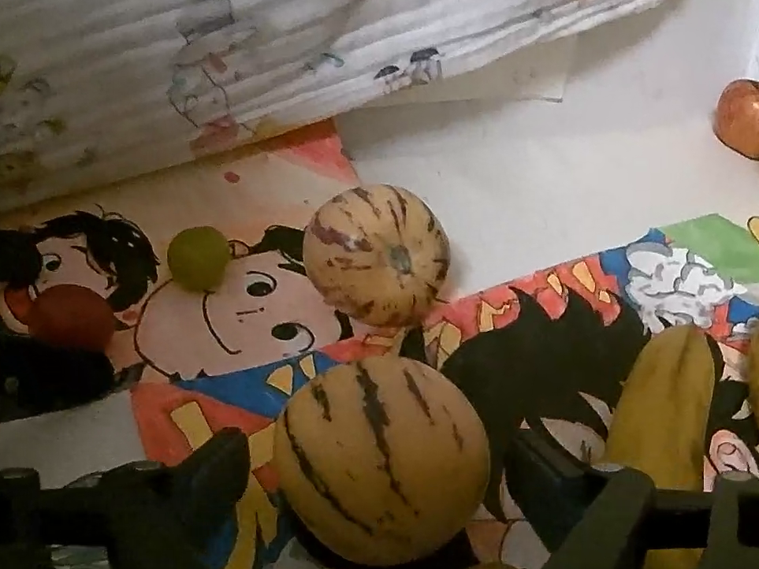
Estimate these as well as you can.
How broad is the striped tan melon seen at <380, 447> in centimetres? 4.7
